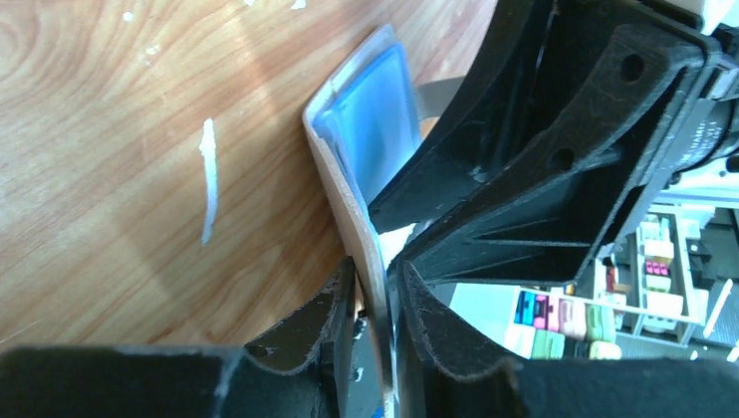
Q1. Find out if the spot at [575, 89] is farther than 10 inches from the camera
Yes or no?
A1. No.

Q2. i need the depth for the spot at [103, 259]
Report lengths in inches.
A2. About 4 inches.

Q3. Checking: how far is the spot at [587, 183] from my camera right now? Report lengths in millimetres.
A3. Approximately 155 millimetres.

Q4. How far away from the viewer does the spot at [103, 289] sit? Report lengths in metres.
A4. That's 0.10 metres.

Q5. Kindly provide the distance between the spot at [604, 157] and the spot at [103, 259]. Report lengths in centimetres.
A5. ~14 centimetres

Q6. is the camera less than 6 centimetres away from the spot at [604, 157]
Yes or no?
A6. No.

